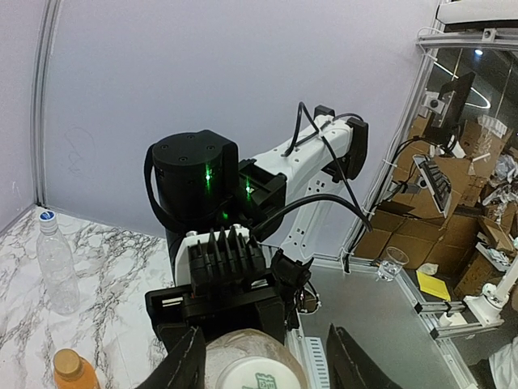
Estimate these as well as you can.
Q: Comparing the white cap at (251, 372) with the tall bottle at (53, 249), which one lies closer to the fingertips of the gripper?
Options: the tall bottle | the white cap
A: the white cap
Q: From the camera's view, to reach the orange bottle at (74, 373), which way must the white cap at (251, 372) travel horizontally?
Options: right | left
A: left
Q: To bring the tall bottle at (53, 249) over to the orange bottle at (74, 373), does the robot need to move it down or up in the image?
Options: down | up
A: down
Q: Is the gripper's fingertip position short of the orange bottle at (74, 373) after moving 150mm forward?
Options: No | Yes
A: No
